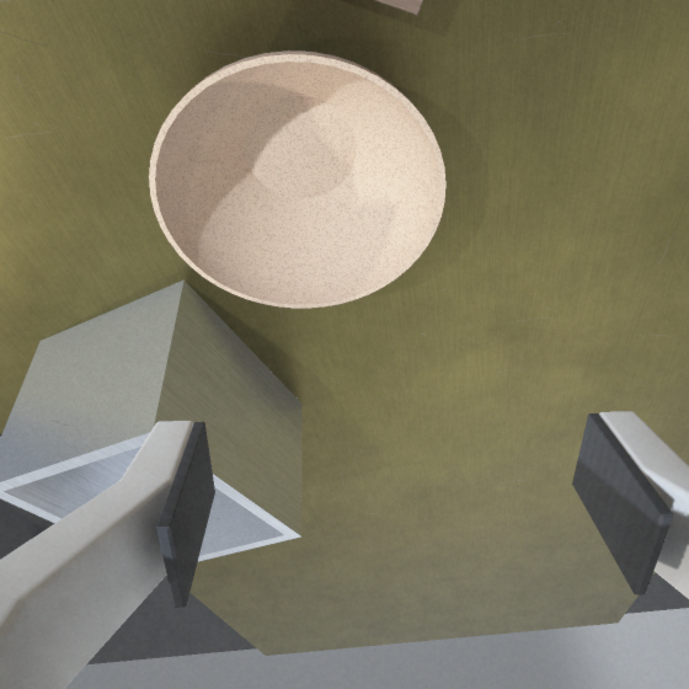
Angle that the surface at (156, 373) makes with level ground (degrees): 90
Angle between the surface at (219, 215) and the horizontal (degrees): 50
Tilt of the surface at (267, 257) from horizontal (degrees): 53
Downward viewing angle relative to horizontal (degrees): 41
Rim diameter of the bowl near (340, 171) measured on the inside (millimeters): 118
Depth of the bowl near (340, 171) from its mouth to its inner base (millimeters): 44
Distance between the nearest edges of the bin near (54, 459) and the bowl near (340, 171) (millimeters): 48
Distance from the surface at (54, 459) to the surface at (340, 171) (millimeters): 201
